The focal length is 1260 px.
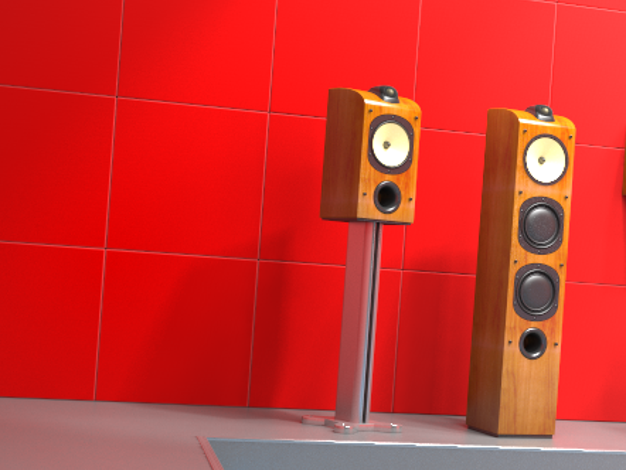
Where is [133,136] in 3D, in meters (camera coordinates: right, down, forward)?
(-0.58, -0.32, 4.23)

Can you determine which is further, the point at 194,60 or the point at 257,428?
the point at 194,60

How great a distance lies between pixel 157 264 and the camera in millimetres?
4238

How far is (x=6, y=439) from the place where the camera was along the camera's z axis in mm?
3235

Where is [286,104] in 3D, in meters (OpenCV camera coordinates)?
(-0.09, -0.44, 4.31)

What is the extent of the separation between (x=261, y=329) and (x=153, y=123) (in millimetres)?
770

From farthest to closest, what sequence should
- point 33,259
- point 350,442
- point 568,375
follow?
point 568,375
point 33,259
point 350,442

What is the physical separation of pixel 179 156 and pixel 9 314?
75 centimetres

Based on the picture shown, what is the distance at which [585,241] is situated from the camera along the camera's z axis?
4475mm

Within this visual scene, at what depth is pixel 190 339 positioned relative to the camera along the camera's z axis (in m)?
4.25

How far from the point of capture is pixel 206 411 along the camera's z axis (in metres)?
4.09

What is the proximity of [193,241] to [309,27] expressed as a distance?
828mm

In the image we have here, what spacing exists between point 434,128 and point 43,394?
5.20 ft

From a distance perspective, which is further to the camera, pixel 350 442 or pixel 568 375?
pixel 568 375

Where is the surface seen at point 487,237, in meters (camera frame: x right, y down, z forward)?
(0.56, 0.01, 4.00)

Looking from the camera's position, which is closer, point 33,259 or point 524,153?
point 524,153

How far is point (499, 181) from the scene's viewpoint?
3.95 meters

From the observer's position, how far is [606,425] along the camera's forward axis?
4.37m

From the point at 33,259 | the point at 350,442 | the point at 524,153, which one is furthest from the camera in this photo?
the point at 33,259

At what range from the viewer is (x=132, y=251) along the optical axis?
422 centimetres

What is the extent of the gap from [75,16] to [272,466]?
5.45 feet

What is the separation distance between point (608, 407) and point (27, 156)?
2191 mm

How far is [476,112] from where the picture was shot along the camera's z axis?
14.5ft
